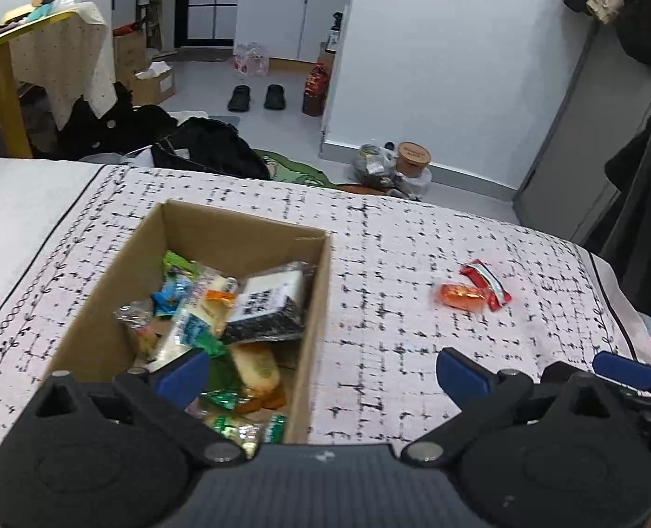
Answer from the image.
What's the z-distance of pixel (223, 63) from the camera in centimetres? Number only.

218.7

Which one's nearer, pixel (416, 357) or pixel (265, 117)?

pixel (416, 357)

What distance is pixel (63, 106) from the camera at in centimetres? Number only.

82.9

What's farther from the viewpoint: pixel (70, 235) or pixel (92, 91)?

pixel (92, 91)

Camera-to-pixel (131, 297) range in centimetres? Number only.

24.5

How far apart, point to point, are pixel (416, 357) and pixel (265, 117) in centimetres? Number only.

157.9

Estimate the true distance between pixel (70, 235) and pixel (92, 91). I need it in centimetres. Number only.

68.1

